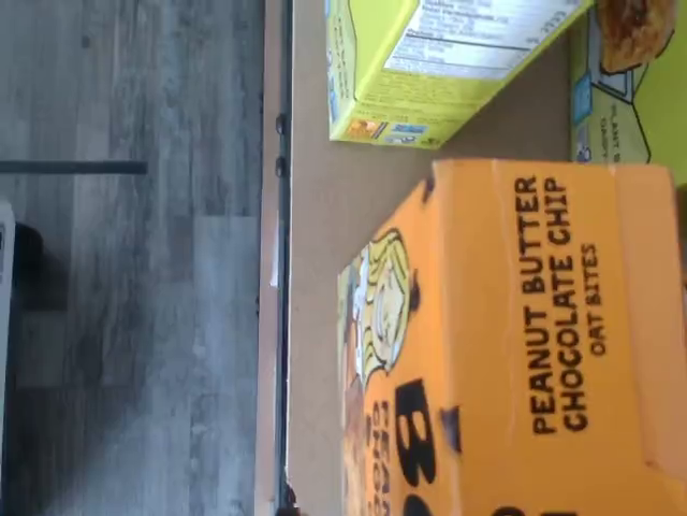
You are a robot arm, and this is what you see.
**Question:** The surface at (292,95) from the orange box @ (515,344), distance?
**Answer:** 18.9 cm

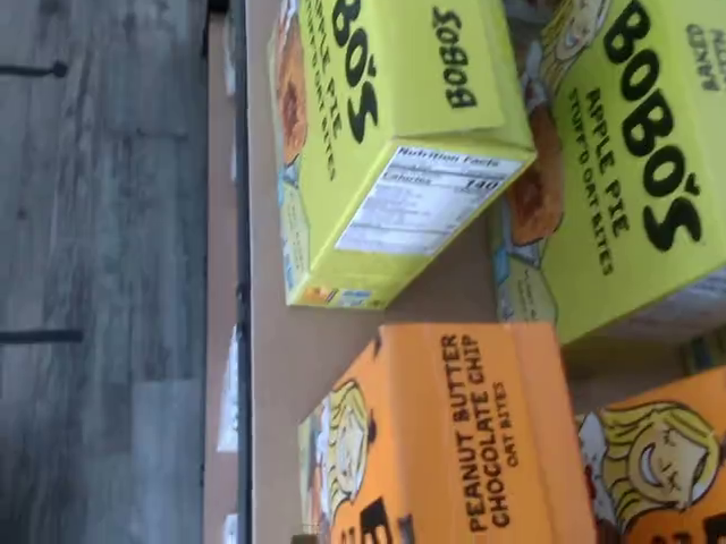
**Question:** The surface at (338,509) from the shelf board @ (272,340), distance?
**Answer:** 11.7 cm

